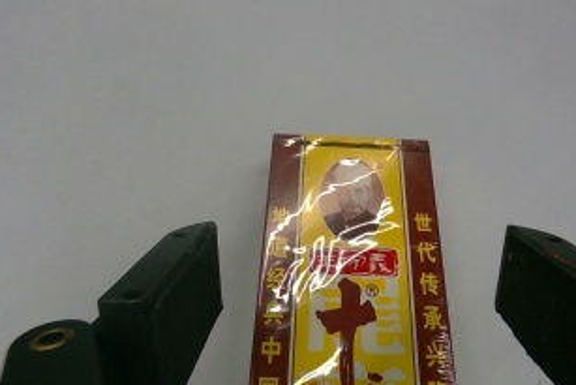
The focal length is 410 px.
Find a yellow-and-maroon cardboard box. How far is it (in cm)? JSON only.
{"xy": [353, 382], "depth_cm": 11.3}
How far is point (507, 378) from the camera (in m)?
0.138
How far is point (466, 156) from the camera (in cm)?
17.9
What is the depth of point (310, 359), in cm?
11.6
